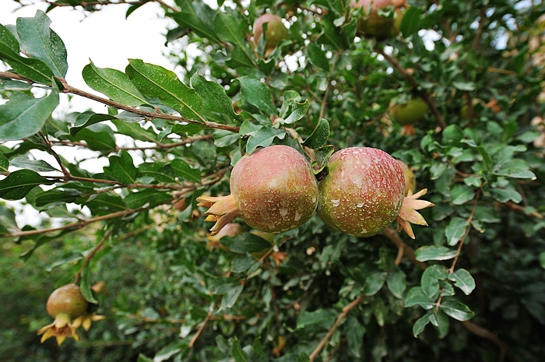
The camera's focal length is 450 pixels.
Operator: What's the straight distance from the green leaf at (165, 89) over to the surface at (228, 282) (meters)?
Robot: 0.27
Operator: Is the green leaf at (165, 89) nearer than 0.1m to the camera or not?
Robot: No.
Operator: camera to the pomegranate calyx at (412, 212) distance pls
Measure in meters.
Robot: 0.36
